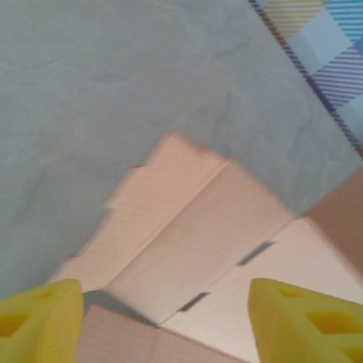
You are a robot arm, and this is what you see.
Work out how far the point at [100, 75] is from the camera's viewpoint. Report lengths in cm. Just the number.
29.2
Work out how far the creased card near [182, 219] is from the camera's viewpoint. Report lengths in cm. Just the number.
13.5
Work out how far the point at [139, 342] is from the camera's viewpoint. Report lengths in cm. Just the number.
16.2
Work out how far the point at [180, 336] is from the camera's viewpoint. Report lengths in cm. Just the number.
17.6
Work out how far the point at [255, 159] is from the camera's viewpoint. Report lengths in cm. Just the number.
37.8
